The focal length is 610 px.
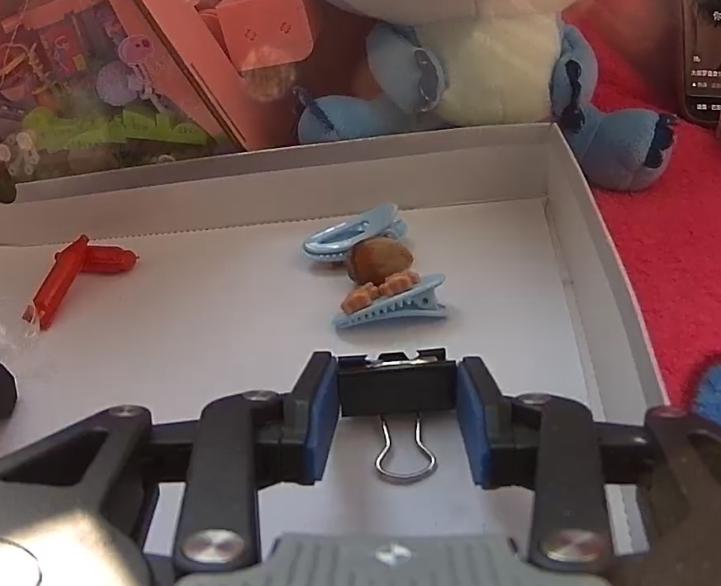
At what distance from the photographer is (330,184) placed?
9.58 inches

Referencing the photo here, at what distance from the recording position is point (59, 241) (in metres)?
0.274

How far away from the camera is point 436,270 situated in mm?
218

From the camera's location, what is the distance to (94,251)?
0.247 metres

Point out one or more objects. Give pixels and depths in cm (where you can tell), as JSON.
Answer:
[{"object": "clear half-sphere", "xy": [6, 332]}, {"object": "acorn", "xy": [379, 257], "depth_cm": 20.7}, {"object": "black binder clip", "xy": [395, 388], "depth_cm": 15.5}, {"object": "shallow white box lid", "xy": [279, 177], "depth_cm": 24.4}]

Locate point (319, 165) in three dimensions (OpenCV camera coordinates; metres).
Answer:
(-0.017, -0.050, 0.239)

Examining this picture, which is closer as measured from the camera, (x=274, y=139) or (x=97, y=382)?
(x=97, y=382)

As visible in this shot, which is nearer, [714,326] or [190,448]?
[190,448]

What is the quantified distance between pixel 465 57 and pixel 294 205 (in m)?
0.091

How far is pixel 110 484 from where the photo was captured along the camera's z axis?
7.1 centimetres

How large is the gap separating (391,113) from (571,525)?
0.203m

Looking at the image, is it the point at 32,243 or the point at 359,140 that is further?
the point at 32,243

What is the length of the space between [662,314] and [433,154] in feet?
0.346

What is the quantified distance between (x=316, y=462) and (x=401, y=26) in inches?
7.38

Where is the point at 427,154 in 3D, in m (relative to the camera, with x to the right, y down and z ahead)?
(0.026, -0.053, 0.232)

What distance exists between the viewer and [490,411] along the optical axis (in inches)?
4.07

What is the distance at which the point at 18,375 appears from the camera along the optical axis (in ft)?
0.692

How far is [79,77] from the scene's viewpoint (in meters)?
0.250
